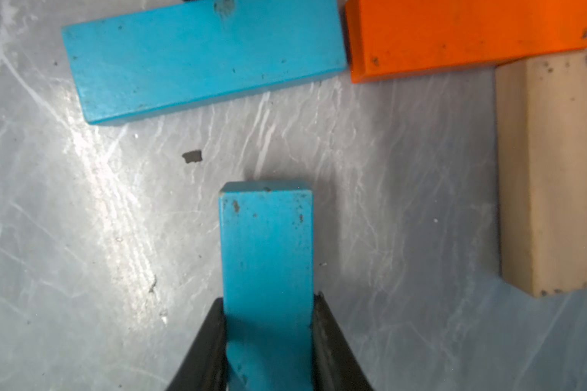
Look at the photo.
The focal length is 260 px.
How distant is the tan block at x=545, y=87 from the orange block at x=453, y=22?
43 mm.
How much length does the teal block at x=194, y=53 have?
89 mm.
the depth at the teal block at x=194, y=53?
84 mm.
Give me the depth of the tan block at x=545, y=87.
96 mm.
